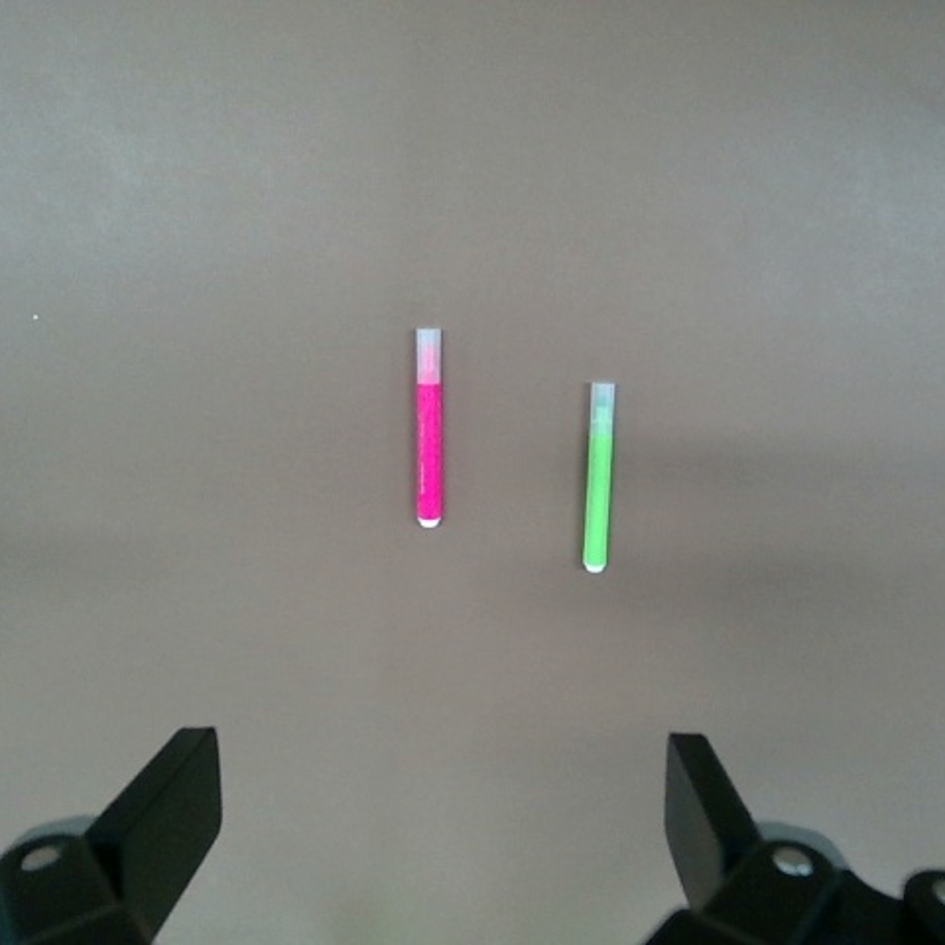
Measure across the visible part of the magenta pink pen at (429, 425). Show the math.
Actual size ≈ 13.1 cm
Edge pixels: (428, 329), (431, 526)
Size in the image = √((431 - 428)² + (526 - 329)²) = 197 px
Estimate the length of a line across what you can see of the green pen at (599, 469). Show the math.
Actual size ≈ 13.2 cm
Edge pixels: (594, 572), (604, 383)
Size in the image = √((604 - 594)² + (572 - 383)²) = 189 px
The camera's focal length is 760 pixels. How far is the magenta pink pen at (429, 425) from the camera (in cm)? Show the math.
Distance from the camera = focal length · actual size / size in the image = 760 · 13.1 / 197 = 50.5 cm
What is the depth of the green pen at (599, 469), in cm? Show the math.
Distance from the camera = focal length · actual size / size in the image = 760 · 13.2 / 189 = 53.1 cm
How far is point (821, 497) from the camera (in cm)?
54.4
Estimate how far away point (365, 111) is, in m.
0.461
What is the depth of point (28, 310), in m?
0.472
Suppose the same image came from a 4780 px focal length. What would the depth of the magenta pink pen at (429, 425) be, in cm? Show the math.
Distance from the camera = focal length · actual size / size in the image = 4780 · 13.1 / 197 = 317.9 cm
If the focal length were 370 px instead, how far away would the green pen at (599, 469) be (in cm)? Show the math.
Distance from the camera = focal length · actual size / size in the image = 370 · 13.2 / 189 = 25.8 cm
